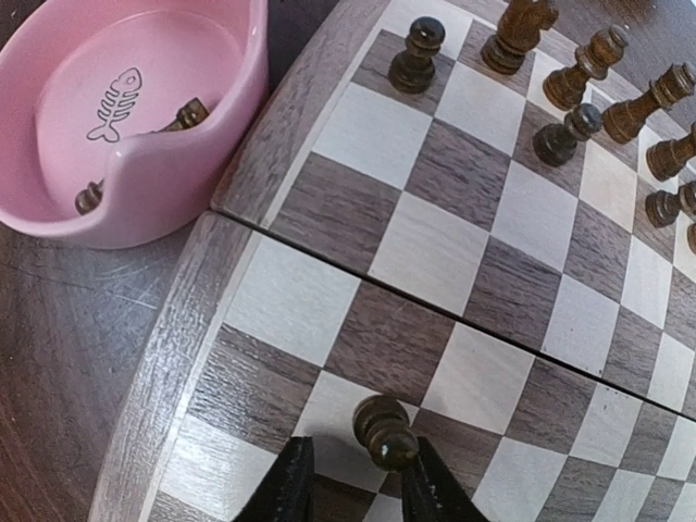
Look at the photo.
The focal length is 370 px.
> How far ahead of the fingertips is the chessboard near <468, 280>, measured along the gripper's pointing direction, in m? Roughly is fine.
0.03 m
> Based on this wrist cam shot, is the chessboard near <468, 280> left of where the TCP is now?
nope
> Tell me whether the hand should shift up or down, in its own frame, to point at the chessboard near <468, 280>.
up
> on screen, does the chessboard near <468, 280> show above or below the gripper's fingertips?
above
